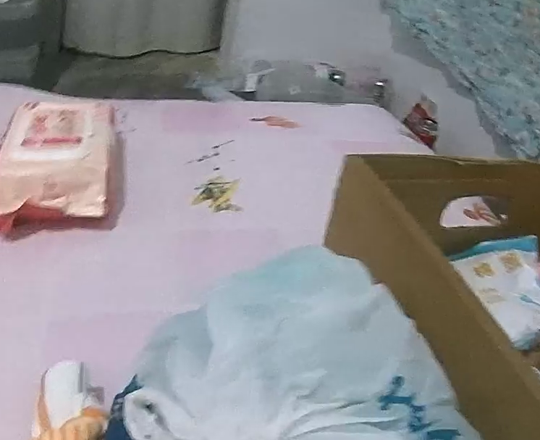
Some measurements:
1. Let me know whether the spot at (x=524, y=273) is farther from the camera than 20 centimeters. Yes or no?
yes
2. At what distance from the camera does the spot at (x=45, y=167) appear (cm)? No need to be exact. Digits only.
43
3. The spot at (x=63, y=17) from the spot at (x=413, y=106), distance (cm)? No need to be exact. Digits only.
155
